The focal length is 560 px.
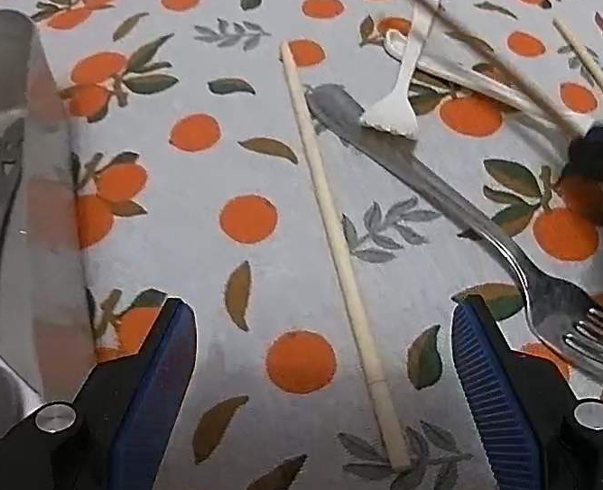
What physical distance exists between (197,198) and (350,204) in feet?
0.19

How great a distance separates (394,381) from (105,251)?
4.32 inches

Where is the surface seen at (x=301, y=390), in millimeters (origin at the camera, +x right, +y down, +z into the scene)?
(0, 45, 167)

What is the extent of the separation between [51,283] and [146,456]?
0.248 ft

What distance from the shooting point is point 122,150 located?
0.717ft

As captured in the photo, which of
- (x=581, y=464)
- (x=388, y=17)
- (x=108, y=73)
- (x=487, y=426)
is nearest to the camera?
(x=581, y=464)

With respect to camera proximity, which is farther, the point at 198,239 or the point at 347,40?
the point at 347,40

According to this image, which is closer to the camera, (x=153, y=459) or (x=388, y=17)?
(x=153, y=459)

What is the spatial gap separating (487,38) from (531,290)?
0.472 ft

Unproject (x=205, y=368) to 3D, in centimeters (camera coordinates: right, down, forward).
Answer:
(-3.0, 3.9, 17.1)

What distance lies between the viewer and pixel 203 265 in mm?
190

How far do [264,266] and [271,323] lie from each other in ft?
0.07

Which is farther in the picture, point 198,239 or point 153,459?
point 198,239

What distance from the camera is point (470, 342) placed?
0.11 metres

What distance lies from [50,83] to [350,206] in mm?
128

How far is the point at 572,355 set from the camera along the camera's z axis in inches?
6.62

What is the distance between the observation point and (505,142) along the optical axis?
0.22 metres

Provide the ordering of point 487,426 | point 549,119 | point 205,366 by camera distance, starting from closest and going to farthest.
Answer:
point 487,426, point 205,366, point 549,119

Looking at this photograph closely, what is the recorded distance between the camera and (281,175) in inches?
8.30

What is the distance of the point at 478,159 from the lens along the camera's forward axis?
0.21 metres

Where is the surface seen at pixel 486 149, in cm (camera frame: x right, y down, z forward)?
(7.6, -3.8, 21.7)

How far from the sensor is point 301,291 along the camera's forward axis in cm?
18.5

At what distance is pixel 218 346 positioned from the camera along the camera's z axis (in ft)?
0.57
